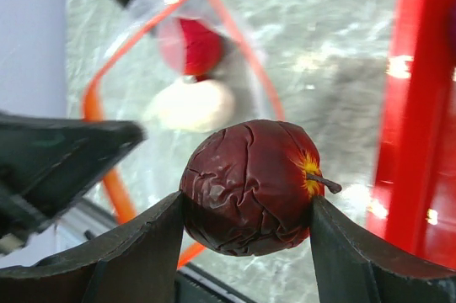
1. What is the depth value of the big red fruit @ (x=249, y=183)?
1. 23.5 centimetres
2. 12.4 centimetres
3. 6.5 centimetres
2
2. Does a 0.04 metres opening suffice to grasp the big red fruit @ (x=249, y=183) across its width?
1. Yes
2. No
2
